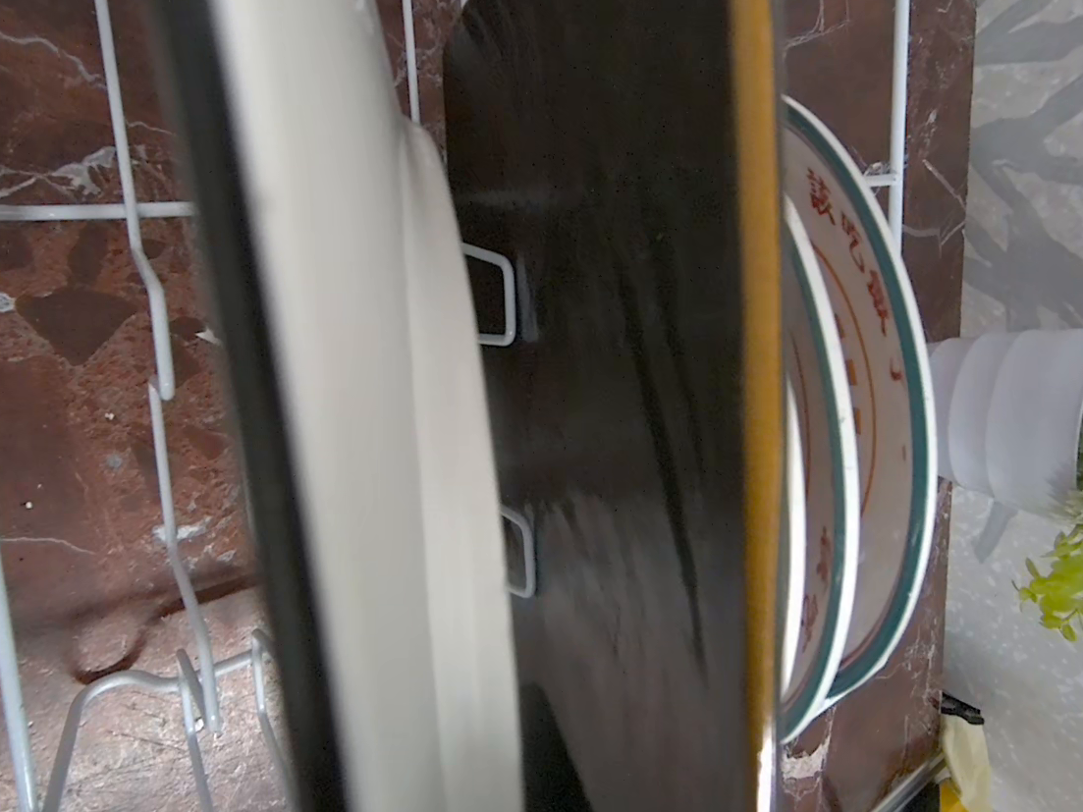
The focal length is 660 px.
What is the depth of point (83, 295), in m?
0.220
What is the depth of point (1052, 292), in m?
0.570
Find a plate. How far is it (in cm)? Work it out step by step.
Position in the image: (875, 309)
Edges: (846, 150), (889, 656)
Span in the image = sqrt((889 - 846)^2 + (656 - 150)^2) = 508 px
Physical span: about 12.3 cm
Depth = focal length * physical span / span in the image = 660 * 12.3 / 508 = 16.0 cm
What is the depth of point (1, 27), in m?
0.202
